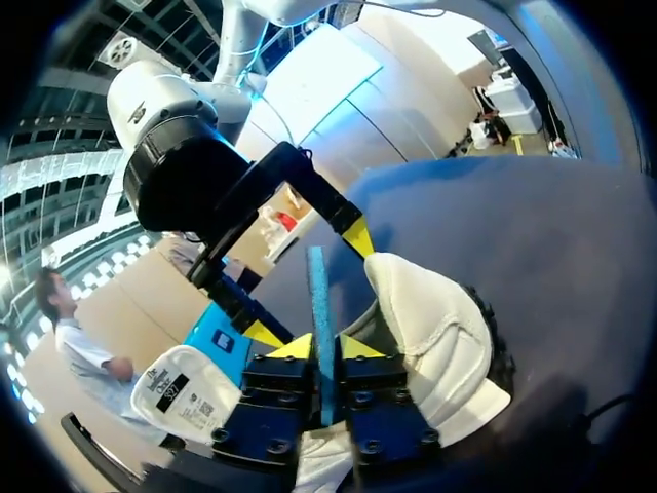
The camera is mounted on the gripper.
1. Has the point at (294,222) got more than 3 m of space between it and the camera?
no
